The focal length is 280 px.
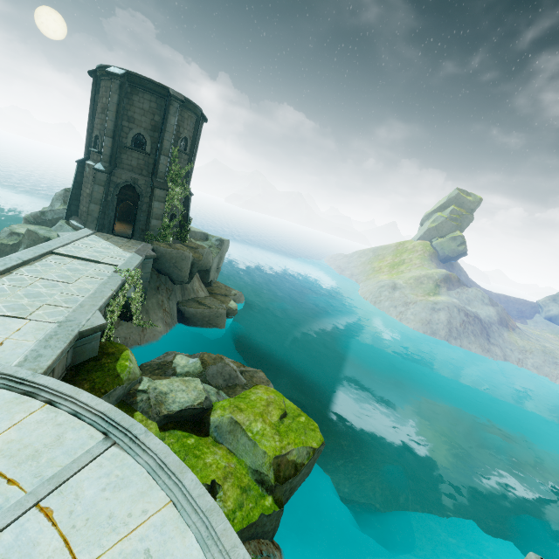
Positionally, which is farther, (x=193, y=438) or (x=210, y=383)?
(x=210, y=383)

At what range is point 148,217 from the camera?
1903 cm

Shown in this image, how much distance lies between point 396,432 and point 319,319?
19.3 m

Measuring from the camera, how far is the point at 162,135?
1802 cm

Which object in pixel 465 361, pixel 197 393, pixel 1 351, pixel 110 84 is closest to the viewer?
pixel 1 351

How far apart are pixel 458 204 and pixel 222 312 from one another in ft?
213

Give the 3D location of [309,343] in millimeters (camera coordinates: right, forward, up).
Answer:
(4137, 38375, -8814)

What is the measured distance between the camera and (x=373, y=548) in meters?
10.9

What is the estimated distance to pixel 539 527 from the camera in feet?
55.5

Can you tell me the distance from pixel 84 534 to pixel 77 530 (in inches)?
4.7

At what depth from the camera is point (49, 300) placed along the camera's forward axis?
914 cm

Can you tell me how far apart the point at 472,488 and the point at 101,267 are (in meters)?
30.8

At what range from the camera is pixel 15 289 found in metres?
9.16

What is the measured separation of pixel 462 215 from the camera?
6269cm

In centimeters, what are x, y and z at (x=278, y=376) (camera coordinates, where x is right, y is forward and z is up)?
(-15, 3172, -1095)

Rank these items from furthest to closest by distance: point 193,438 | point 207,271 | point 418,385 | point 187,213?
point 418,385 → point 207,271 → point 187,213 → point 193,438

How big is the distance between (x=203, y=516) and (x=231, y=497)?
3.91m

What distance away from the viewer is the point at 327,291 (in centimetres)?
5909

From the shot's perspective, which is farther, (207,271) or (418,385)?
(418,385)

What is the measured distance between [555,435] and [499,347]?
12954 mm

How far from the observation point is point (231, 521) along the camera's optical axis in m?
7.05

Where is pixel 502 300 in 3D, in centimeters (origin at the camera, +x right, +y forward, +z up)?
(4843, 6066, -464)

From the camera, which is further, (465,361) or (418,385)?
(465,361)
